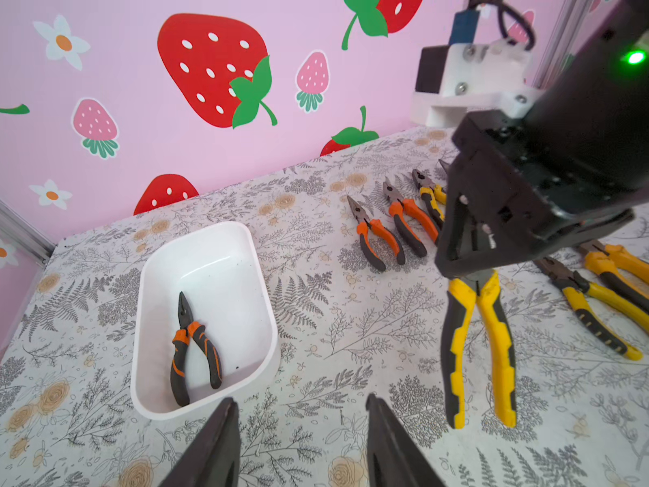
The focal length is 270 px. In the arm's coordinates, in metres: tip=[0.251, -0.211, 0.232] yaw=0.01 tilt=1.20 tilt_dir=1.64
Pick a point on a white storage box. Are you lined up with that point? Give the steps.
White storage box: at (207, 264)
Spot straight below the gripper: (346, 471)
Error right in the image ≈ -0.200 m
Error up in the image ≈ 0.255 m
Image right, in the arm's axes = (cos(yaw), sin(yaw)) = (cos(0.01), sin(0.01)) = (1.000, 0.010)
Image up, in the arm's axes = (-sin(yaw), cos(yaw)) = (-0.010, 1.000)
Move = error right × image right + error up × image up = -0.200 × (1.000, 0.010) + 0.255 × (-0.010, 1.000) = (-0.203, 0.253) m
Target = tip + move = (0.251, -0.211) + (-0.203, 0.253) = (0.048, 0.042) m
Length of the move = √((-0.203)² + 0.253²) = 0.324 m
Lined up (within 0.02 m)? 0.324 ≥ 0.02, so no
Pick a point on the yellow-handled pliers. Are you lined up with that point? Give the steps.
Yellow-handled pliers: at (569, 281)
Spot straight below the gripper: (346, 471)
Error right in the image ≈ 0.270 m
Error up in the image ≈ 0.155 m
Image right, in the arm's axes = (cos(yaw), sin(yaw)) = (cos(0.01), sin(0.01)) = (1.000, 0.010)
Image up, in the arm's axes = (-sin(yaw), cos(yaw)) = (-0.010, 1.000)
Move = error right × image right + error up × image up = 0.270 × (1.000, 0.010) + 0.155 × (-0.010, 1.000) = (0.268, 0.158) m
Target = tip + move = (0.251, -0.211) + (0.268, 0.158) = (0.519, -0.053) m
Length of the move = √(0.268² + 0.158²) = 0.311 m
Lined up (within 0.02 m)? 0.311 ≥ 0.02, so no
